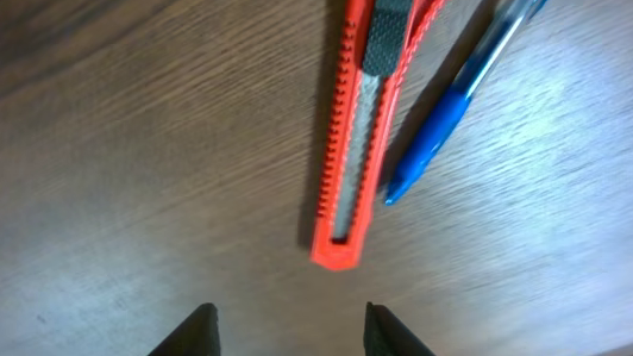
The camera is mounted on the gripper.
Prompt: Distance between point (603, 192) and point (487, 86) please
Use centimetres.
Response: 8.9

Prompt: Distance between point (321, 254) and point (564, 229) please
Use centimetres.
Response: 12.7

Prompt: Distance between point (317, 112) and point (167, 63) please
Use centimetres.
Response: 6.2

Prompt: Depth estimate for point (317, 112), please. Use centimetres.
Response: 16.2

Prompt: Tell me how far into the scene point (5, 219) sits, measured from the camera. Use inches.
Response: 6.8

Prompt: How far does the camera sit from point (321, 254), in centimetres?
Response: 18.9

